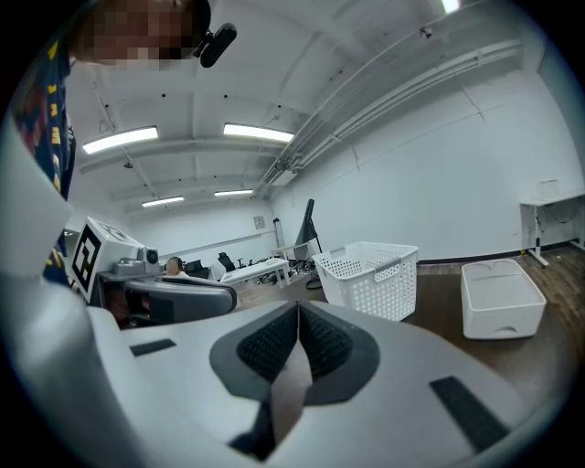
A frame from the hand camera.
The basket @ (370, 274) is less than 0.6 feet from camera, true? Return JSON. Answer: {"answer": false}
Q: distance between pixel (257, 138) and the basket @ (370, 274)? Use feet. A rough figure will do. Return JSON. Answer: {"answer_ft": 12}
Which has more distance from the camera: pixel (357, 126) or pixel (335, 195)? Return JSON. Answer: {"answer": "pixel (335, 195)"}
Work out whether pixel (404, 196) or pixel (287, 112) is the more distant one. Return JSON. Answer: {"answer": "pixel (287, 112)"}
